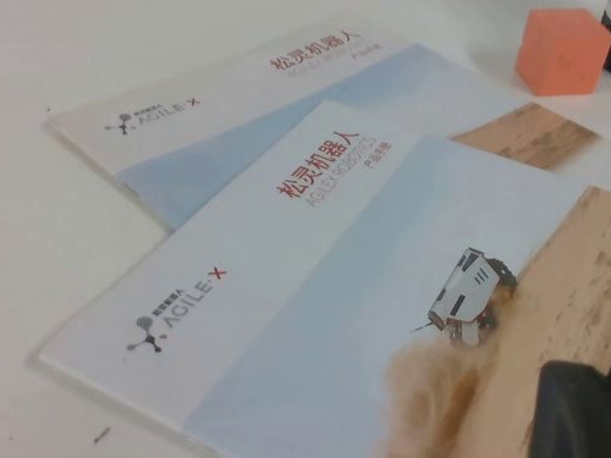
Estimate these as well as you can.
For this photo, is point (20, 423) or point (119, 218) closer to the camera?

point (20, 423)

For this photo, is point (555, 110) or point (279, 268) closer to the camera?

point (279, 268)

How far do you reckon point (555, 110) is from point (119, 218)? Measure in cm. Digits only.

24

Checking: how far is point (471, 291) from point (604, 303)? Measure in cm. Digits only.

5

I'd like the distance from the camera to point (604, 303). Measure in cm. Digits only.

29

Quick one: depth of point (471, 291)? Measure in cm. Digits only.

29

